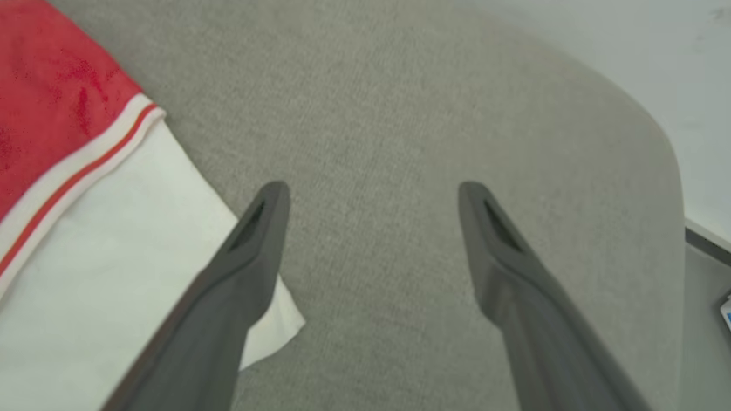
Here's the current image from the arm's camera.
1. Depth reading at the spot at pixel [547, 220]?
28.0 cm
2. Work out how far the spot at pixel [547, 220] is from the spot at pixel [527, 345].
22.9 cm
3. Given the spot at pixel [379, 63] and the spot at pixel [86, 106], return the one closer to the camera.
the spot at pixel [86, 106]
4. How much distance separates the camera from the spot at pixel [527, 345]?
7.2 cm
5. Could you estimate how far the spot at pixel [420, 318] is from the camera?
23.4 cm
